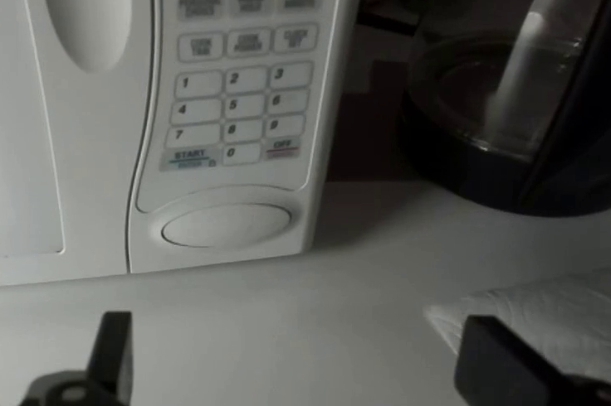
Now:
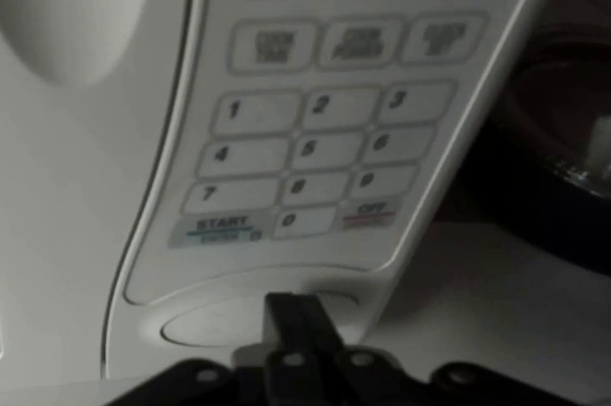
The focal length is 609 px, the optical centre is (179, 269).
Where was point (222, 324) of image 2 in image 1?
[199, 228]
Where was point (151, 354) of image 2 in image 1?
[157, 252]
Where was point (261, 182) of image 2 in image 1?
[208, 127]
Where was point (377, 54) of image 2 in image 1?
[259, 48]
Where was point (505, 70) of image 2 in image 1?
[342, 54]
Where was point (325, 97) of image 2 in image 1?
[235, 73]
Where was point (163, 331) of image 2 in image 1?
[163, 232]
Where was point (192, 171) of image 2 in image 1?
[167, 120]
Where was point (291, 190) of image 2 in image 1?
[228, 131]
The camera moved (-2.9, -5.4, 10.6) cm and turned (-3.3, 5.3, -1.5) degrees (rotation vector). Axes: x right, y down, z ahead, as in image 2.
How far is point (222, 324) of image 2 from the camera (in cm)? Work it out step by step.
Match in image 1: (199, 228)
Lens distortion: small
With the camera's turn undone = (199, 228) rotated by (3.3, -5.3, 1.5) degrees = (144, 192)
Parallax in y = 192 - 324 = -132 px
Pixels from centre = 192 - 269 = -77 px
Depth = (focal length * move down - pixels from centre * move ahead) / parallax = (609 * (-5.4) - (-77) * 10.6) / (-132) = (-3288.6 - (-816.2)) / (-132) = -2472.4 / (-132) = 18.7 cm
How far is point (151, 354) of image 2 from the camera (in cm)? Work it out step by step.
Match in image 1: (157, 252)
Lens distortion: small
With the camera's turn undone = (157, 252) rotated by (3.3, -5.3, 1.5) degrees = (101, 215)
Parallax in y = 215 - 354 = -139 px
Pixels from centre = 215 - 269 = -54 px
Depth = (focal length * move down - pixels from centre * move ahead) / parallax = (609 * (-5.4) - (-54) * 10.6) / (-139) = (-3288.6 - (-572.4)) / (-139) = -2716.2 / (-139) = 19.5 cm
